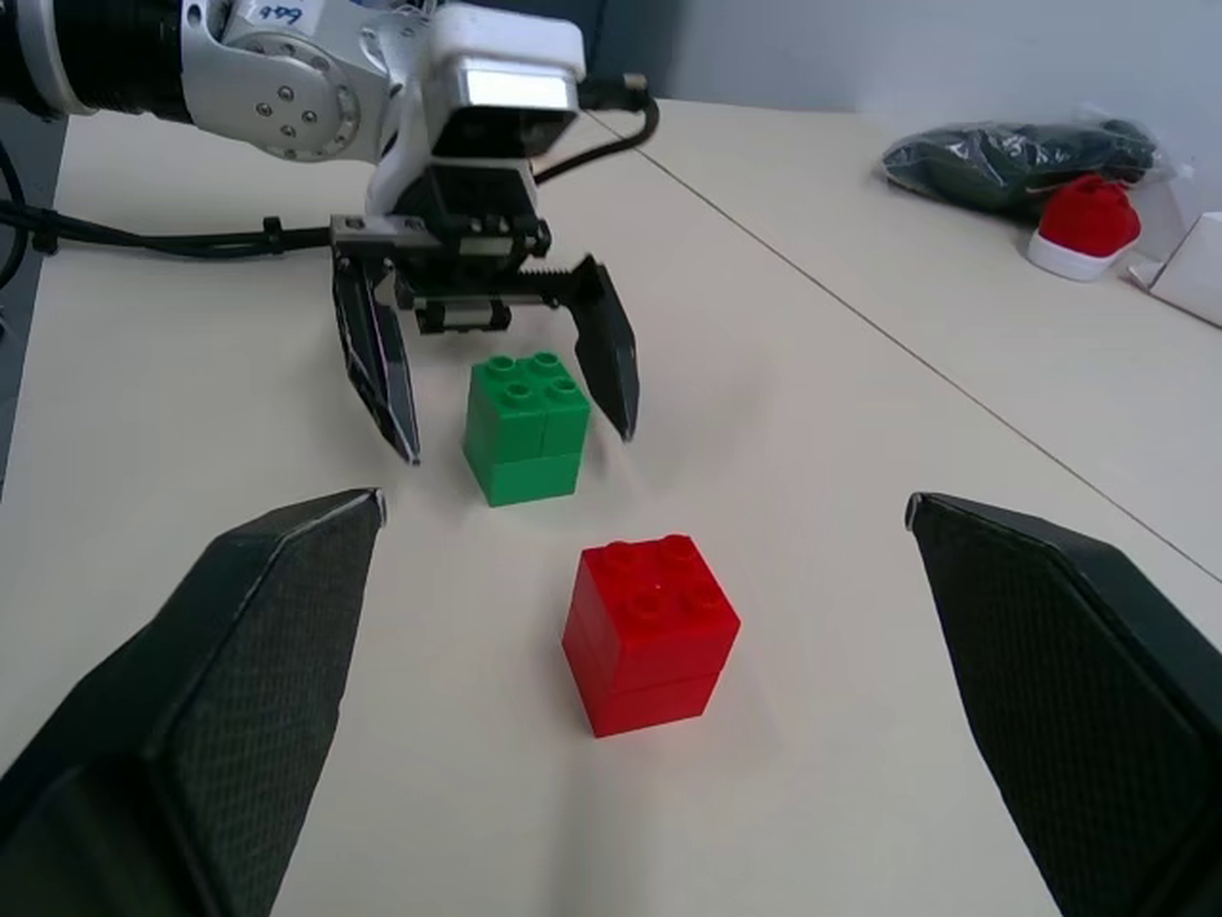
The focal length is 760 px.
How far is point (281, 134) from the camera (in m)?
0.28
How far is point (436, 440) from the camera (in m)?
0.27
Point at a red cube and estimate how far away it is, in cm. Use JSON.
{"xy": [650, 631], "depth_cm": 16.7}
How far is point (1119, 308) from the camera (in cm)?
52.3
